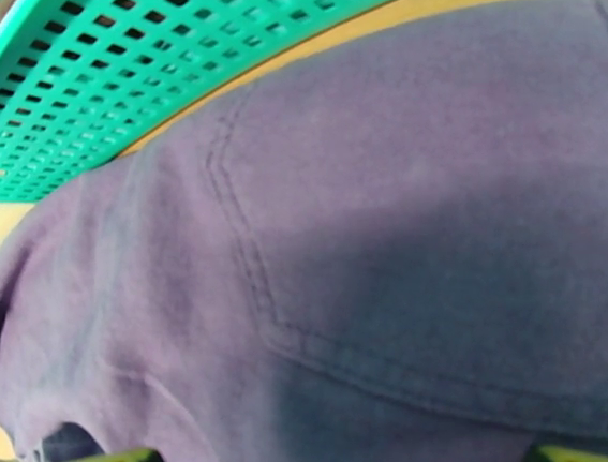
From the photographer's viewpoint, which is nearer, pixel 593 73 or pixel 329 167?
pixel 593 73

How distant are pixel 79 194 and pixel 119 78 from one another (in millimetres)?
90

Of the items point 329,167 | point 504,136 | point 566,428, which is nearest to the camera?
point 566,428

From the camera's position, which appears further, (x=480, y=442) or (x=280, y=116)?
(x=280, y=116)

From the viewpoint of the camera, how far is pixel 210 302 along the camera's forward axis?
151 millimetres

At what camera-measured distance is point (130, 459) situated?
80 mm

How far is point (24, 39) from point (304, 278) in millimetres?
121

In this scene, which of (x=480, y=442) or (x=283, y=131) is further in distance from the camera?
(x=283, y=131)

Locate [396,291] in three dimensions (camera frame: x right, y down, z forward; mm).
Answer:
(24, 16, 116)

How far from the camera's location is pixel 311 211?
0.440 ft

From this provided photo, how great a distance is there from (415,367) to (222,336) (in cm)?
6.7

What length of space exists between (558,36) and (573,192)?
1.75 inches

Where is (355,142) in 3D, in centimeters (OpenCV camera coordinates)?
(1.4, -2.5, 12.6)

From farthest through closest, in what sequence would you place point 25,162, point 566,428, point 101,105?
1. point 25,162
2. point 101,105
3. point 566,428

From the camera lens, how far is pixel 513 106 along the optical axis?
104mm

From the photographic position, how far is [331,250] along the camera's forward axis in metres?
0.129

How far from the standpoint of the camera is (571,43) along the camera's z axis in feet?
0.317

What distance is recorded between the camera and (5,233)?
0.338 metres

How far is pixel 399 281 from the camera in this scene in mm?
116

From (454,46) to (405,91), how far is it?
0.063 feet

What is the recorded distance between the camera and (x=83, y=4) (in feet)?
0.361

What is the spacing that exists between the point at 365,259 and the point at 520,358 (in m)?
0.050

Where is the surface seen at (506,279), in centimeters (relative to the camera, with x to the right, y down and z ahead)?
(4.8, 1.1, 10.0)
